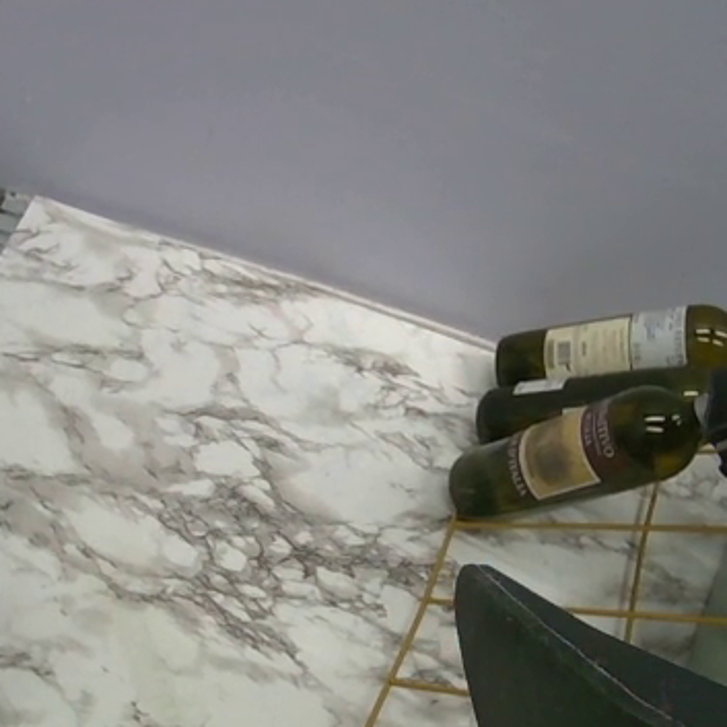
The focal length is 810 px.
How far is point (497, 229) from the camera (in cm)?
79.4
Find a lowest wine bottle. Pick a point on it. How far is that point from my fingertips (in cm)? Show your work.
Where the fingertips would meet: pixel (219, 582), depth ≈ 14.9 cm
Lowest wine bottle: pixel (631, 439), depth ≈ 60.9 cm
Ahead = object depth - fingertip depth = 60.9 - 14.9 = 46.0 cm
Right of the fingertips ≈ 29.1 cm
Down from the fingertips ≈ -4.9 cm
Distance = sqrt(ahead^2 + right^2 + down^2) = sqrt(46.0^2 + 29.1^2 + (-4.9)^2) = 54.7 cm
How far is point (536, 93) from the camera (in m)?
0.683
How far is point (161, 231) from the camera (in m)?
0.858
